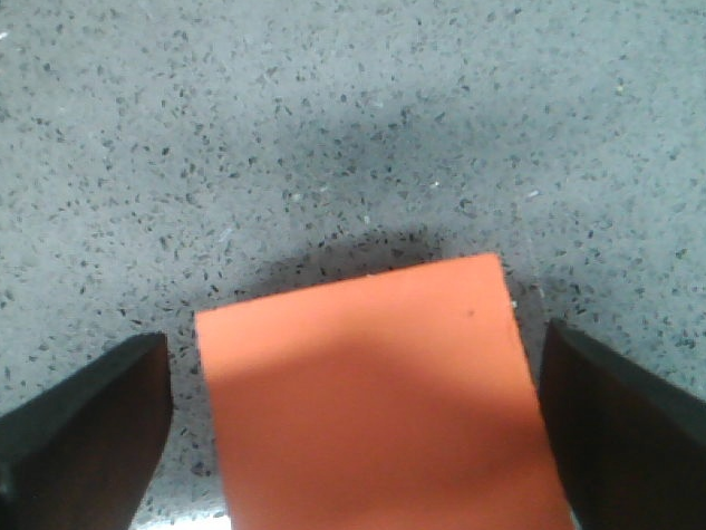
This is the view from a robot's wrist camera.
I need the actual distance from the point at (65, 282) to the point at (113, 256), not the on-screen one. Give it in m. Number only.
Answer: 0.015
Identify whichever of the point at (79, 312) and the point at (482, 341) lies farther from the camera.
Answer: point at (79, 312)
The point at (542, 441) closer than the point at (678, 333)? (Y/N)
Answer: Y
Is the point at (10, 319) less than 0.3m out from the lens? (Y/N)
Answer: Y
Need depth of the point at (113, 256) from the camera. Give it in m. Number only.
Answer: 0.162
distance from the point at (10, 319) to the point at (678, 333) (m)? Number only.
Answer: 0.199
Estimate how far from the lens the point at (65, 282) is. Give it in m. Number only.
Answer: 0.160
